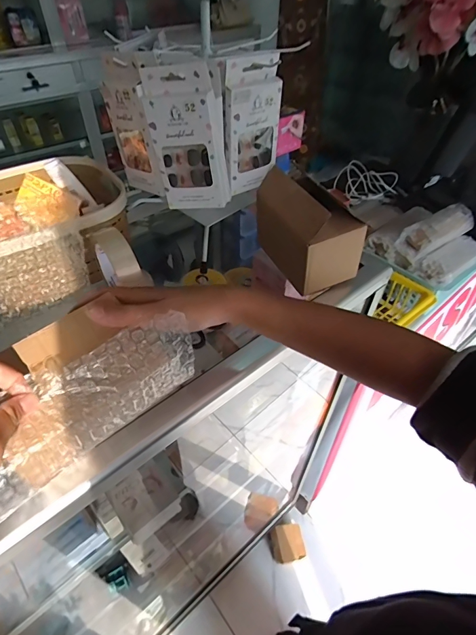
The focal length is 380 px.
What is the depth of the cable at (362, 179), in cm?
115.9
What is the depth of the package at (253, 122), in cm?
44.2
